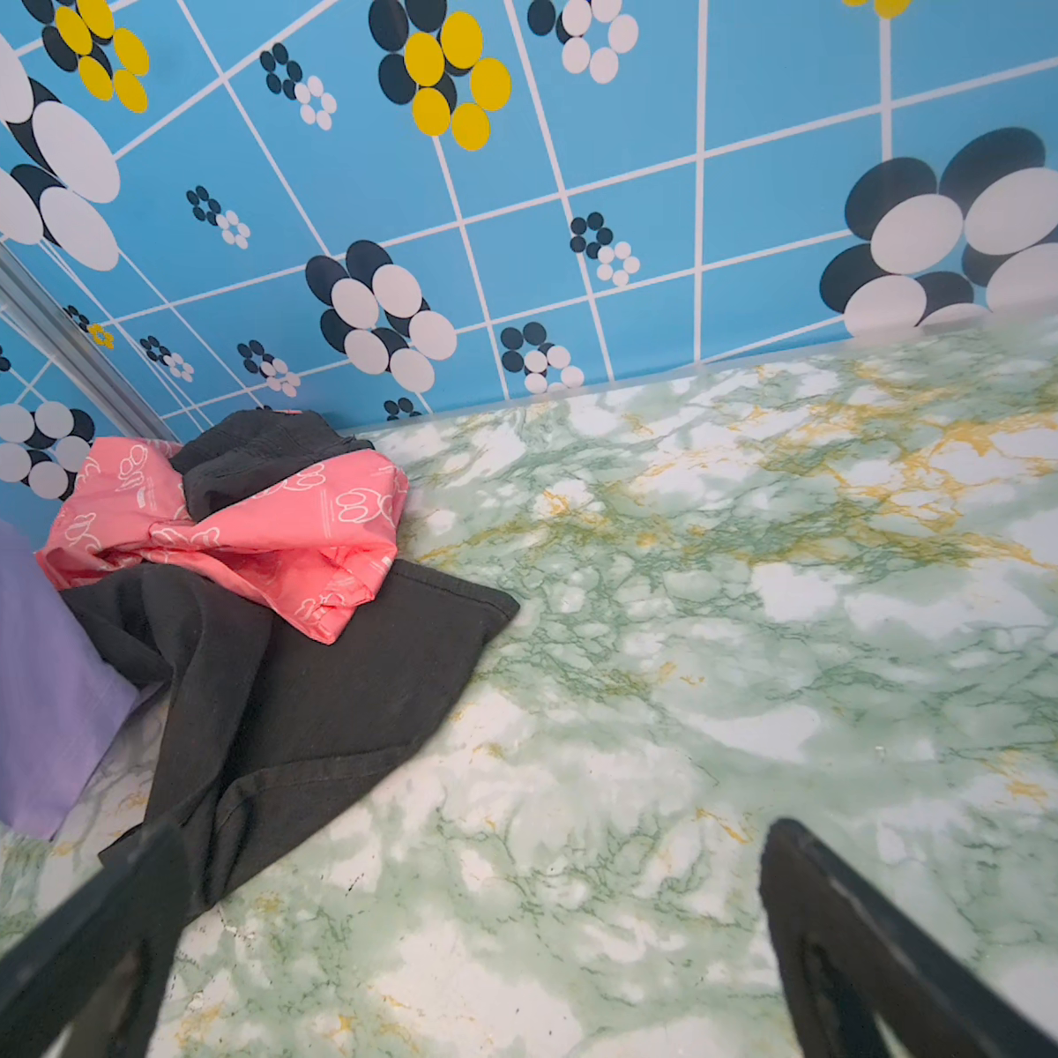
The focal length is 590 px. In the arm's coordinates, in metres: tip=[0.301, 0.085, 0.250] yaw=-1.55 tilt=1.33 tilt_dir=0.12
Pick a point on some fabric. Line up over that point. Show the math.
Fabric: at (297, 718)
Spot straight below the gripper: below the picture
Error right in the picture ≈ -0.236 m
Error up in the picture ≈ 0.205 m
Picture right, in the arm's axes = (cos(yaw), sin(yaw)) = (cos(-1.55), sin(-1.55)) = (0.021, -1.000)
Picture up, in the arm's axes = (-sin(yaw), cos(yaw)) = (1.000, 0.021)
Move = error right × picture right + error up × picture up = -0.236 × (0.021, -1.000) + 0.205 × (1.000, 0.021) = (0.200, 0.240) m
New position = tip + move = (0.301, 0.085) + (0.200, 0.240) = (0.501, 0.325) m
Distance to move = √(0.200² + 0.240²) = 0.312 m
Lined up before moving (within 0.02 m)? 0.312 ≥ 0.02, so no
